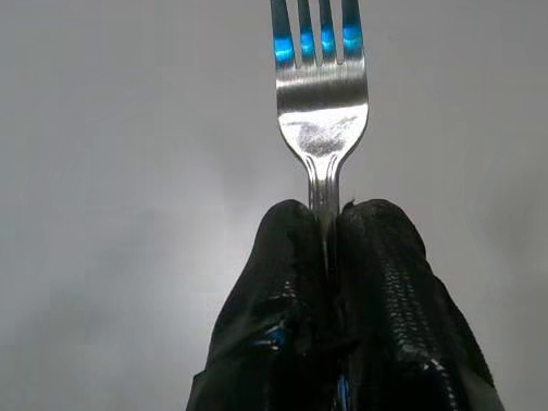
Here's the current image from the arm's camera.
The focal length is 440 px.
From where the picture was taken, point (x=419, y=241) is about 3.0in away.
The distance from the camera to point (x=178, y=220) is 9.5in.
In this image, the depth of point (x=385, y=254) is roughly 2.8in.
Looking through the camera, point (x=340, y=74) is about 4.5in away.
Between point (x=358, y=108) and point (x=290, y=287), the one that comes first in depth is point (x=290, y=287).
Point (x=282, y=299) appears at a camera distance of 2.7in.
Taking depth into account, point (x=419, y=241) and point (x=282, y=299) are 1.0in apart.
